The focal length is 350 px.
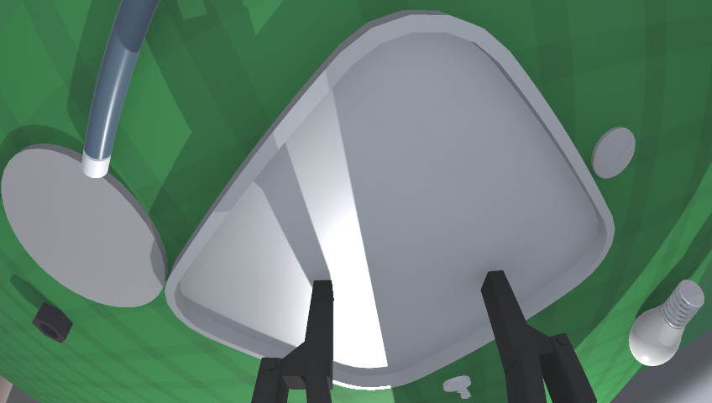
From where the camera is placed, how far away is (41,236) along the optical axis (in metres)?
0.118

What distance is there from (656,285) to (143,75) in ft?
1.020

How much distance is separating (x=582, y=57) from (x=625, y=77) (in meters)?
0.024

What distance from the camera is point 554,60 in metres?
0.090

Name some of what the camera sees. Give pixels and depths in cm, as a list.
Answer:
- bulb (665,325): 16.5 cm
- coaster (83,227): 11.6 cm
- nut (54,321): 15.3 cm
- key (458,385): 22.1 cm
- coin (613,152): 10.9 cm
- pen (114,82): 7.8 cm

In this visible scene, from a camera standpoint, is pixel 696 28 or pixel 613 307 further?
pixel 613 307

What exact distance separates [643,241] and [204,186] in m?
0.217

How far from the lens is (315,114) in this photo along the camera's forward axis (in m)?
0.097

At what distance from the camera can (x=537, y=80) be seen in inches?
3.72

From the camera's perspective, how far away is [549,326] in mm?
187

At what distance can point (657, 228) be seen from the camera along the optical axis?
0.142m

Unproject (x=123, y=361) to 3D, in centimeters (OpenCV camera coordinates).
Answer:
(-17.2, 11.9, 19.9)

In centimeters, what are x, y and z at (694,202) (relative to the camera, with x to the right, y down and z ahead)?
(19.5, 0.1, 13.2)

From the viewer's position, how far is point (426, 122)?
0.100 meters

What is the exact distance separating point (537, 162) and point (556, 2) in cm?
5.5

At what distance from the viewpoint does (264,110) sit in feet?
0.321

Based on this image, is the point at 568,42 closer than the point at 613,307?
Yes

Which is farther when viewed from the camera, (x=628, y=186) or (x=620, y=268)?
(x=620, y=268)
